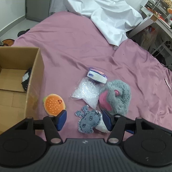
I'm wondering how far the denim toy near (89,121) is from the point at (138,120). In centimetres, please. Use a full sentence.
The denim toy near (89,121) lies at a distance from the point at (138,120) of about 14.6 cm.
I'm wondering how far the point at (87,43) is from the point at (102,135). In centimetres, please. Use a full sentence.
The point at (87,43) lies at a distance from the point at (102,135) of about 32.2 cm.
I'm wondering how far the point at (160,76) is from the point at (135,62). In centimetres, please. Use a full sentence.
The point at (160,76) lies at a distance from the point at (135,62) of about 22.0 cm.
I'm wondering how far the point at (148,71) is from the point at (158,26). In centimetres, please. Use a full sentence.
The point at (148,71) lies at a distance from the point at (158,26) of about 57.7 cm.
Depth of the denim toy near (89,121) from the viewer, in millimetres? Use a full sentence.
The range from the camera to the denim toy near (89,121) is 213 mm.
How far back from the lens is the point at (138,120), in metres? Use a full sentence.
The estimated depth of the point at (138,120) from the camera is 0.082 m.
